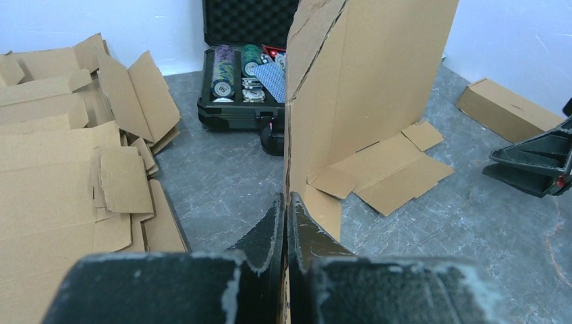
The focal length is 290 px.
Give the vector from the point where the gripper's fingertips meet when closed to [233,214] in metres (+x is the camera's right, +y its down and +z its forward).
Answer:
(-0.074, 0.050, 0.237)

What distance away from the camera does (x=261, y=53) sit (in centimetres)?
55.7

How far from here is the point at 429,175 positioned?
484mm

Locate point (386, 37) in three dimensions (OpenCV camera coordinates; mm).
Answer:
(123, -162, 374)

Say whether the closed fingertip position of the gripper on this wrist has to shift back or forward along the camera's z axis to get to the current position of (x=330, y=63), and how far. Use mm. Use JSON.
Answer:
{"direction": "forward", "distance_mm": 179}

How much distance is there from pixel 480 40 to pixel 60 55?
90.8 cm

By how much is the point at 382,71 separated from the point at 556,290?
36.3 centimetres

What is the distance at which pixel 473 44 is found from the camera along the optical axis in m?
0.75

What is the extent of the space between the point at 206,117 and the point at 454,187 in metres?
0.42

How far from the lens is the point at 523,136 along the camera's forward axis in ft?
1.85

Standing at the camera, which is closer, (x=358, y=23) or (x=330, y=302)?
(x=330, y=302)

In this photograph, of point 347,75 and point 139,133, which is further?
point 139,133

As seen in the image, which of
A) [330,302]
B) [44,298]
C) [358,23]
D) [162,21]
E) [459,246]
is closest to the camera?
[330,302]

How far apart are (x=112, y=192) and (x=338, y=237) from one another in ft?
0.89

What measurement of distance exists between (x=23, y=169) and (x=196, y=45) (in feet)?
1.24

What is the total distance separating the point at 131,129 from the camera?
0.39 metres

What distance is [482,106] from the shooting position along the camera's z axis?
60.5 cm

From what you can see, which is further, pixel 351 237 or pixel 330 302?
pixel 351 237

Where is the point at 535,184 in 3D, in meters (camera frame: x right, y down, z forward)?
(0.362, 0.032, 0.425)

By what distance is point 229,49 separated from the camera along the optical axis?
55.5cm

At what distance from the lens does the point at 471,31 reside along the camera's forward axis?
0.75 meters

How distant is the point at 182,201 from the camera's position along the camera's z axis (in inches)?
15.39

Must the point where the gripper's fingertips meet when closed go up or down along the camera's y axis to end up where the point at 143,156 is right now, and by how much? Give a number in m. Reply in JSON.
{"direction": "up", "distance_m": 0.028}

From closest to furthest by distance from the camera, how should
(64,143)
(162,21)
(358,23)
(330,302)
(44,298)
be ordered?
(330,302) < (44,298) < (358,23) < (64,143) < (162,21)

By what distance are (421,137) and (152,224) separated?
480 millimetres

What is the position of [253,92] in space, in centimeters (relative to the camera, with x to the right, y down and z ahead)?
(-6.5, -12.2, 50.4)

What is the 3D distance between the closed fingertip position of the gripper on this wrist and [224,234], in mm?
241
